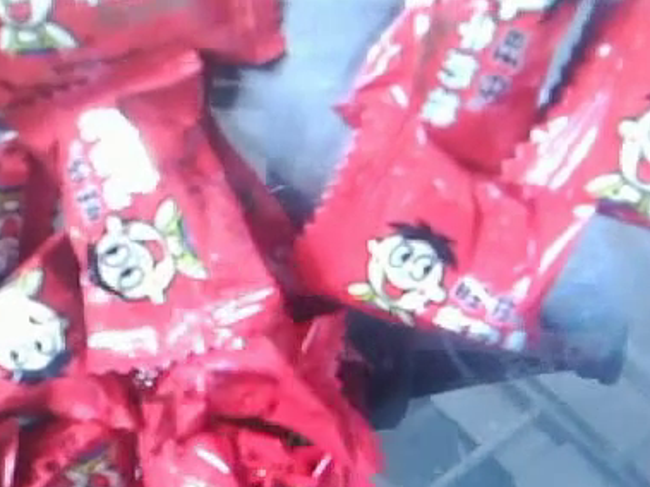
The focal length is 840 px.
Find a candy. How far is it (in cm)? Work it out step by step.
Pixel: (462, 60)
Edge pixels: (404, 11), (545, 77)
Span in pixels = √((545 - 404)² + (77 - 11)²) = 156 px
Physical span ≈ 2.0 cm
Depth = focal length · physical span / span in pixels = 840 · 2.0 / 156 = 10.8 cm
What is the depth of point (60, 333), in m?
0.118
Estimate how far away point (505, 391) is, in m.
0.135
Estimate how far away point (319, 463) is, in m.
0.113
